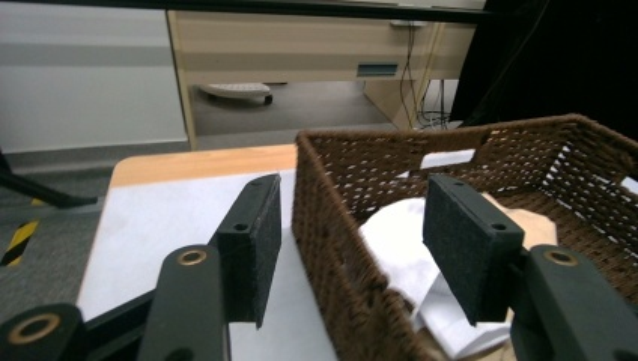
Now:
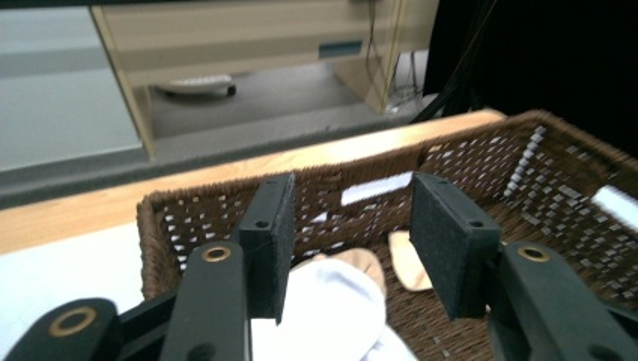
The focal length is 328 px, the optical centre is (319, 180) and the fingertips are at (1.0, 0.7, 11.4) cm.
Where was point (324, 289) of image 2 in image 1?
[411, 220]
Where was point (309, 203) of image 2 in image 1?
[398, 161]
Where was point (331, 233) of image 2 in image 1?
[410, 189]
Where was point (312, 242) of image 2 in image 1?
[393, 195]
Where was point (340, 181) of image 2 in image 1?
[426, 145]
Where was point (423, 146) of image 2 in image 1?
[487, 128]
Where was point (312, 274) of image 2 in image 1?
[404, 208]
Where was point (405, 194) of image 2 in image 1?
[467, 168]
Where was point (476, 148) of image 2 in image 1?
[525, 137]
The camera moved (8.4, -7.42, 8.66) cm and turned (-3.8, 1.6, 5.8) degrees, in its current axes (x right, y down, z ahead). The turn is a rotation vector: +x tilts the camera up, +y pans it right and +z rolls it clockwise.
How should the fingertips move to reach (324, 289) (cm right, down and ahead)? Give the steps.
In image 1: (411, 220)
Lens distortion: small
Corrected for the turn = (411, 220) rotated by (3.8, -1.6, -5.8) degrees = (403, 189)
Parallax in y = 189 - 289 = -100 px
Pixels from centre = 189 - 180 = 9 px
Depth = (focal length · move down - pixels from centre · move ahead) / parallax = (328 · (-7.42) - 9 · 8.66) / (-100) = (-2433.76 - 77.94) / (-100) = -2511.7 / (-100) = 25.1 cm
Right of the camera = (x - centre x) · depth / focal length = (324 - 319) · 25.1 / 328 = 0.4 cm
Down from the camera = (y - centre y) · depth / focal length = (289 - 180) · 25.1 / 328 = 8.3 cm
From the fingertips = (right, down, depth) - fingertips = (0.4, 8.3, 25.1) - (1.0, 0.7, 11.4) = (-0.6, 7.6, 13.7) cm
Is that point where the fingertips would close? no
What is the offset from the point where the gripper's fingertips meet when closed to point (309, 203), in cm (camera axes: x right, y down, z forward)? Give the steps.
In image 1: (398, 161)
Lens distortion: small
Corrected for the turn = (398, 161) rotated by (3.8, -1.6, -5.8) degrees = (385, 132)
Parallax in x = 385 - 309 = 76 px
Pixels from centre = 385 - 319 = 66 px
Depth = (focal length · move right - pixels from centre · move ahead) / parallax = (328 · 8.4 - 66 · 8.66) / 76 = (2755.2 - 571.56) / 76 = 2183.64 / 76 = 28.7 cm
Right of the camera = (x - centre x) · depth / focal length = (309 - 319) · 28.7 / 328 = -0.9 cm
Down from the camera = (y - centre y) · depth / focal length = (203 - 180) · 28.7 / 328 = 2.0 cm
From the fingertips = (right, down, depth) - fingertips = (-0.9, 2.0, 28.7) - (1.0, 0.7, 11.4) = (-1.9, 1.3, 17.3) cm
Is that point where the fingertips would close? no
